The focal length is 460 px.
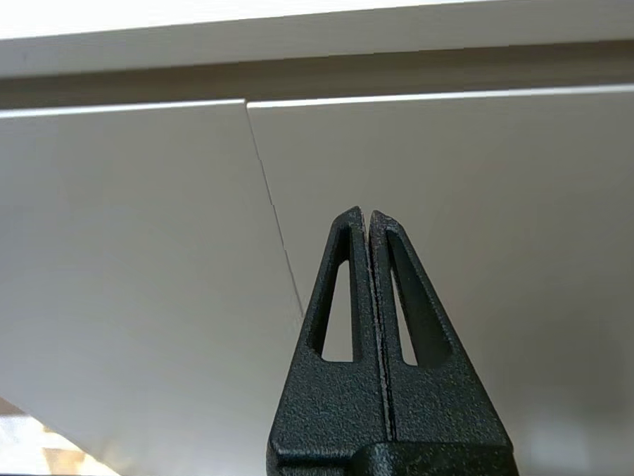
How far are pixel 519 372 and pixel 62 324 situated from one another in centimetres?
50.9

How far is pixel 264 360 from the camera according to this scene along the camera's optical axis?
542 mm

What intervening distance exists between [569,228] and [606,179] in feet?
0.152

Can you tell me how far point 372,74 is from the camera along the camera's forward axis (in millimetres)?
269

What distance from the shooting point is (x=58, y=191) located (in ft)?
1.199

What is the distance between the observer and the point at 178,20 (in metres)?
0.262

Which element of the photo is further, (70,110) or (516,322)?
(516,322)

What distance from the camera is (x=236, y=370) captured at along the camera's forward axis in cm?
57.3

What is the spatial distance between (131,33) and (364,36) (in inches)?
5.30

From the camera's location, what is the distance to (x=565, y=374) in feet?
1.534

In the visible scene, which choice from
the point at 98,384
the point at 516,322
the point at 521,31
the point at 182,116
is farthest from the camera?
the point at 98,384

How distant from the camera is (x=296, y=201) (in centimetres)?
33.9

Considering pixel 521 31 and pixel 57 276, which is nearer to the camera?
pixel 521 31

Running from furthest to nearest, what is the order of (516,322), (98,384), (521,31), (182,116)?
(98,384) > (516,322) > (182,116) > (521,31)

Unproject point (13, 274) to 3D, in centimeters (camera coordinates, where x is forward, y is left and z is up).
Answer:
(46.6, 30.6, -3.7)

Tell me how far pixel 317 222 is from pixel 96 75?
178mm

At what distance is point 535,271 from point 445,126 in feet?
0.529

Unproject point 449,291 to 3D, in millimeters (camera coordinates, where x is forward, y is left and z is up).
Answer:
(393, -116, -46)

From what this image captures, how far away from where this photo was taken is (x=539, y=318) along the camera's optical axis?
410 mm

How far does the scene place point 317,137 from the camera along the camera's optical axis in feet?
0.973

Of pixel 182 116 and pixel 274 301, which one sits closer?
pixel 182 116

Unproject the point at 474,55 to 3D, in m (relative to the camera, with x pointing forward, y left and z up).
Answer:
(0.254, -0.089, 0.102)

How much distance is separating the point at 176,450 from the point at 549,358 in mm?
710
